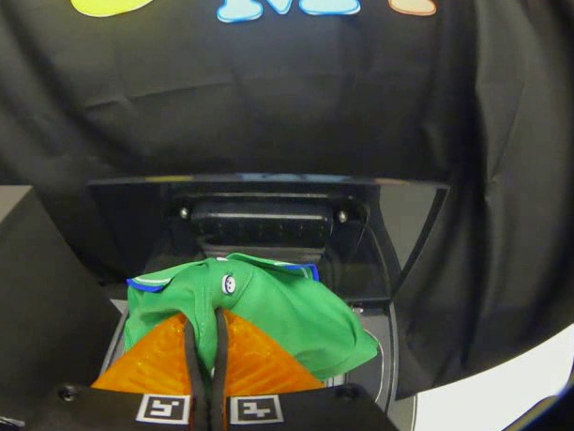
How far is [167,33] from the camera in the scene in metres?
0.59

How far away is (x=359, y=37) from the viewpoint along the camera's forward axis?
63.8cm

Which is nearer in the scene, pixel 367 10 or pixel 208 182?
pixel 208 182

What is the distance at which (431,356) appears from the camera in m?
0.92

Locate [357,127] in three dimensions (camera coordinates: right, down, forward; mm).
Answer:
(202, -266, 794)

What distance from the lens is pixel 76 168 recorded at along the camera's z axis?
2.526 feet

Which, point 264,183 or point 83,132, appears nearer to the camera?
point 264,183

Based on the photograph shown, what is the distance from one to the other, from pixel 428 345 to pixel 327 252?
0.96m

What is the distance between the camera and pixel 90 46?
0.56 m

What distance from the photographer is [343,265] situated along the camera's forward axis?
342 mm

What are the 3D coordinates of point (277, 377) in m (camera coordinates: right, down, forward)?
(0.000, 0.062, 0.090)

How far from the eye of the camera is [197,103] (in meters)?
0.71

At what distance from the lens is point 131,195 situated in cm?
27.6

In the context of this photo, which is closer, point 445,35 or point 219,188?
point 219,188

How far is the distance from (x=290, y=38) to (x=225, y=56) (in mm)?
170

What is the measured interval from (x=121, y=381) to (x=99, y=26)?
0.87 m

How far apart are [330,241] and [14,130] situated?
0.96 meters
